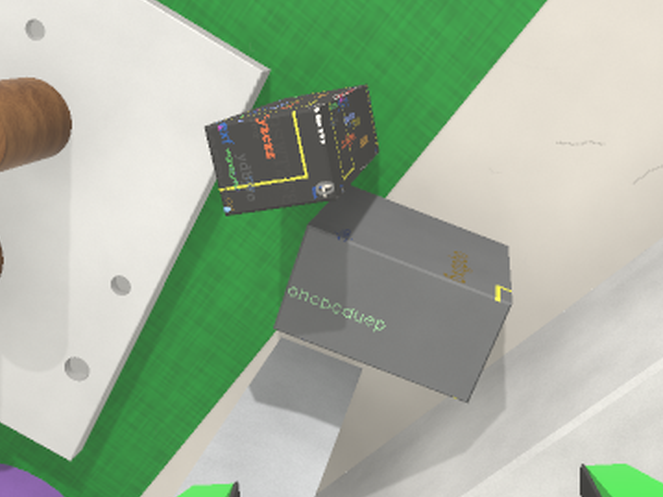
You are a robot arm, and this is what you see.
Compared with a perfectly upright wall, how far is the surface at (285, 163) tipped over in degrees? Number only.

90

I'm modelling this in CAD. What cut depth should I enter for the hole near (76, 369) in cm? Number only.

0.5

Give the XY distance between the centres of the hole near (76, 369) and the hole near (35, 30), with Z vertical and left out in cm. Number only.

14.4

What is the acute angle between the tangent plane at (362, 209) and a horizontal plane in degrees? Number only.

90

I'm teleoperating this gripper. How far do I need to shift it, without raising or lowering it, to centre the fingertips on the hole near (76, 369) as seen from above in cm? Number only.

18.0

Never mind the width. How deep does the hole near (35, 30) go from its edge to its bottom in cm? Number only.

0.4

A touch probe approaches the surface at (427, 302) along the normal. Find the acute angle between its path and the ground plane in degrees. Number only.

90

